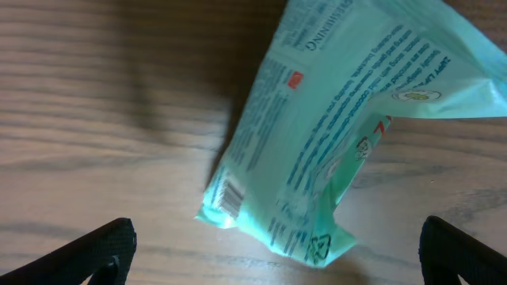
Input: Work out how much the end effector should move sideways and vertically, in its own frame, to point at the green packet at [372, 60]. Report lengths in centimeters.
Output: Right: 3.5cm, up: 6.1cm.
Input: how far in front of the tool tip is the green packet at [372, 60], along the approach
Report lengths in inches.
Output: 0.2in.
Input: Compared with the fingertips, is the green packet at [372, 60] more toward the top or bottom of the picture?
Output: Top.
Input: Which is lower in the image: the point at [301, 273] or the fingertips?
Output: The point at [301, 273].
